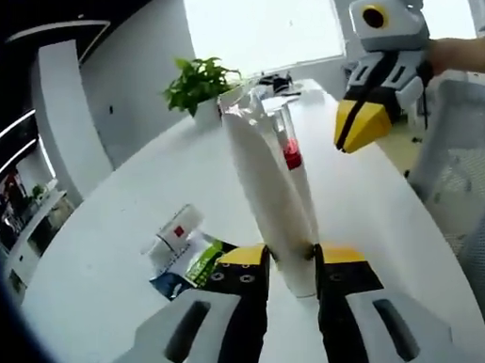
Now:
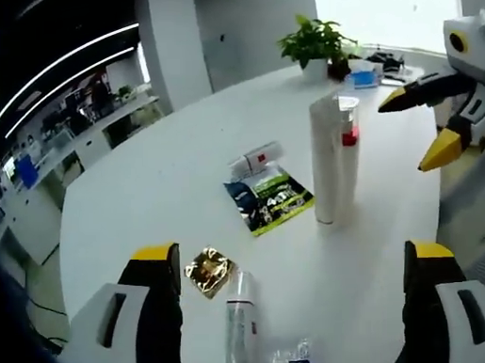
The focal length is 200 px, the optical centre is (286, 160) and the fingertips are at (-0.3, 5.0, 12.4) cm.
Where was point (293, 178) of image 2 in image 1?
[227, 242]
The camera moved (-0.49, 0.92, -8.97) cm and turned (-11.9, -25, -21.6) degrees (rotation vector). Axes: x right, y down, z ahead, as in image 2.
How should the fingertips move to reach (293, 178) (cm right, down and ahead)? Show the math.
Match in image 1: (227, 242)
Lens distortion: small
Without the rotation = (227, 242) rotated by (11.9, 25, 21.6) degrees = (299, 185)
Shift in y = 185 − 178 = 7 px, too small to triangulate
Estimated depth ≈ 36.4 cm
Right of the camera = (x − centre x) × depth ÷ focal length = (293 − 286) × 36.4 ÷ 200 = 1.3 cm
Down from the camera = (y − centre y) × depth ÷ focal length = (178 − 160) × 36.4 ÷ 200 = 3.3 cm
From the fingertips = (right, down, depth) − fingertips = (1.3, 3.3, 36.4) − (-0.3, 5.0, 12.4) = (1.6, -1.7, 24.0) cm
Would closing now pinch that exact spot? no
